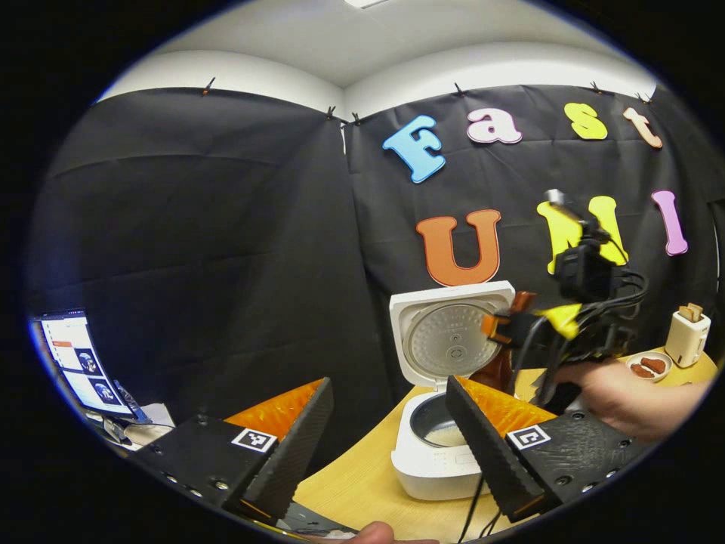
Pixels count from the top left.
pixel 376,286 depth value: 97 centimetres
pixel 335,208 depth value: 93 centimetres
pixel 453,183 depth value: 81 centimetres
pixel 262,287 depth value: 72 centimetres
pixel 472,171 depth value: 77 centimetres
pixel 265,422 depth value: 9 centimetres
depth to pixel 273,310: 74 centimetres
